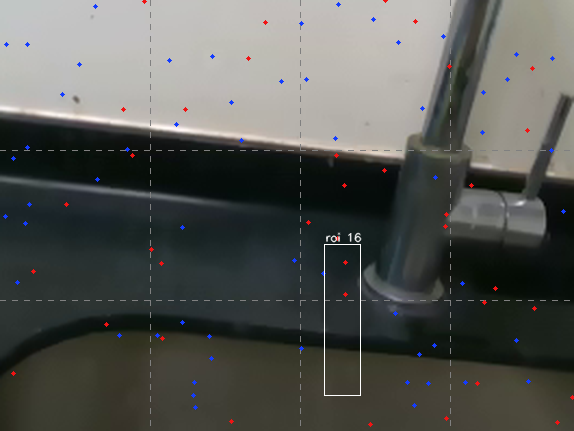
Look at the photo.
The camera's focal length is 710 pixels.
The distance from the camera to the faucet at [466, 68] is 39.9 cm.
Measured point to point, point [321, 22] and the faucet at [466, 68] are 14.2 cm apart.
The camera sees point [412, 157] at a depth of 42.0 cm.
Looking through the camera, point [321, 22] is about 50.6 cm away.
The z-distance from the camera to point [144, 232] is 42.5 cm.
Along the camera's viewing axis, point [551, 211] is 52.0 cm out.
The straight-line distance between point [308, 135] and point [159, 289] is 19.7 cm.
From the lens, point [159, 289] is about 38.1 cm away.
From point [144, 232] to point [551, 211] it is 29.3 cm.
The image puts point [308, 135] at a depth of 52.8 cm.
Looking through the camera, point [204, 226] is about 44.0 cm away.
